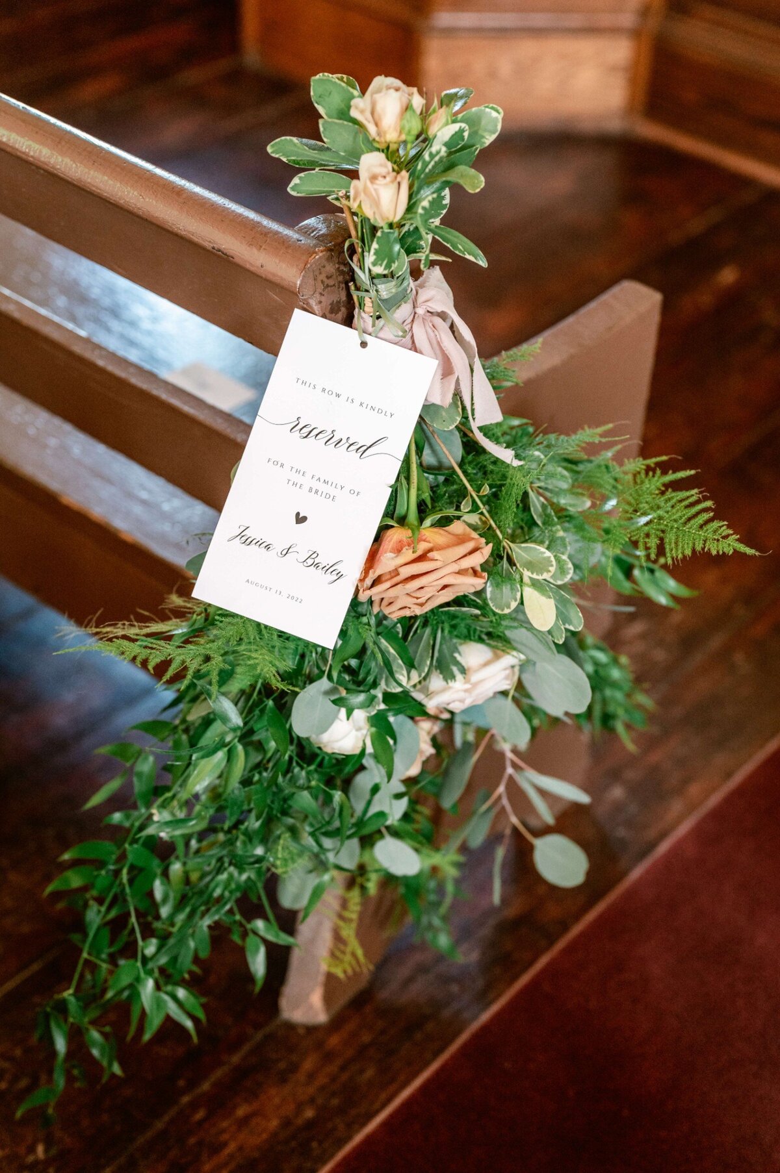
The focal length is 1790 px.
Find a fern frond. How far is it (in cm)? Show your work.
Location: (670, 516)
Edges: (621, 490), (754, 553)
Size in the image = √((754 − 621)² + (553 − 490)²) = 147 px
Real size ≈ 10.2 cm
Depth = focal length × real size / size in the image = 1790 × 10.2 / 147 = 124.2 cm
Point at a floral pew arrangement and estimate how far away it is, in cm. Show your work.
Location: (401, 658)
Edges: (48, 1109), (499, 116)
Size in the image = √((499 − 48)² + (1109 − 116)²) = 1091 px
Real size ≈ 76.9 cm
Depth = focal length × real size / size in the image = 1790 × 76.9 / 1091 = 126.2 cm
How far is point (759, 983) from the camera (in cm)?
164.4
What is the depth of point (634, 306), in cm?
146.1
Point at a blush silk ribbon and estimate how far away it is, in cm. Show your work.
Location: (448, 350)
Edges: (413, 282), (511, 462)
Size in the image = √((511 − 413)² + (462 − 282)²) = 205 px
Real size ≈ 13.1 cm
Depth = focal length × real size / size in the image = 1790 × 13.1 / 205 = 114.4 cm
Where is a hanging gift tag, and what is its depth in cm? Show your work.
Location: (315, 479)
Edges: (261, 622), (366, 338)
Size in the image = √((366 − 261)² + (622 − 338)²) = 303 px
Real size ≈ 19.7 cm
Depth = focal length × real size / size in the image = 1790 × 19.7 / 303 = 116.4 cm
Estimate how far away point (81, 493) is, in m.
1.548
